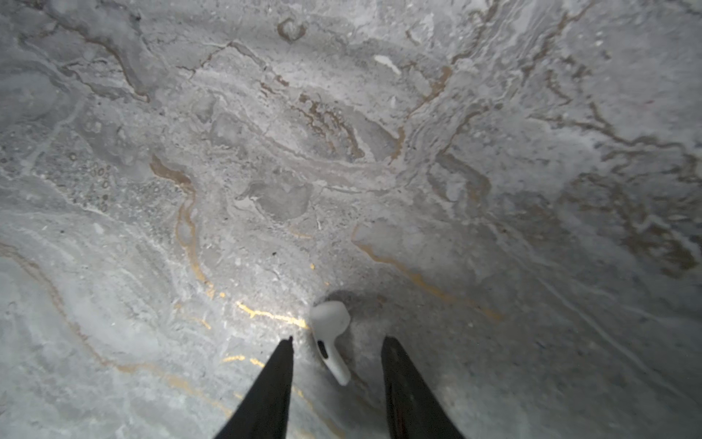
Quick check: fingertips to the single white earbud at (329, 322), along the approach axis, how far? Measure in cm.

1.3

